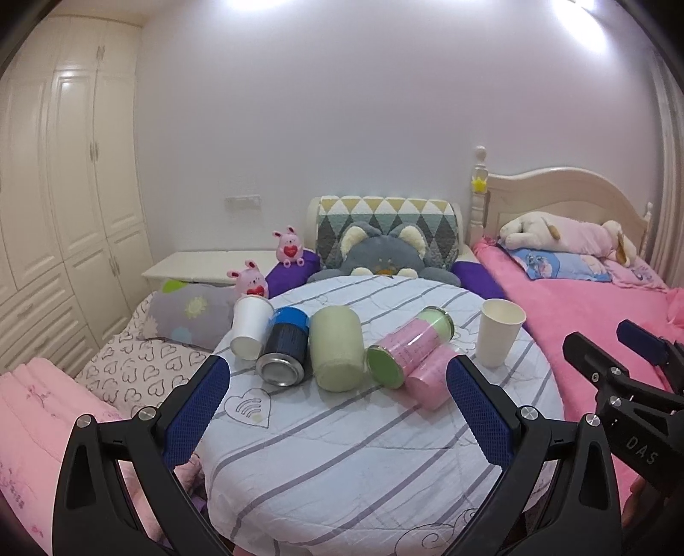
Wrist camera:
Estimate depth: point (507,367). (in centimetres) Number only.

32.3

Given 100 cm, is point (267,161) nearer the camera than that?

nope

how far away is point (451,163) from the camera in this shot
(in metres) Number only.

1.121

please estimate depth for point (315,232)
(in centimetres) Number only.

120.6

